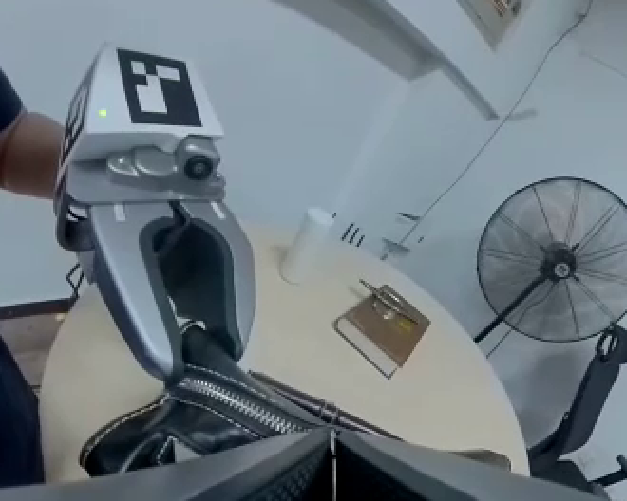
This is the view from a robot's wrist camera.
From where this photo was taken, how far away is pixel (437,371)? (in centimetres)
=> Approx. 60.5 centimetres.
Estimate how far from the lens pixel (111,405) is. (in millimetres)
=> Approx. 306 millimetres.
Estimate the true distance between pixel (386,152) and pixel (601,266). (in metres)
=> Approx. 1.124 metres.
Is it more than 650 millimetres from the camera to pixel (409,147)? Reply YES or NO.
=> YES.
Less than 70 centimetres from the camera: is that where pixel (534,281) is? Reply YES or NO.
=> NO.
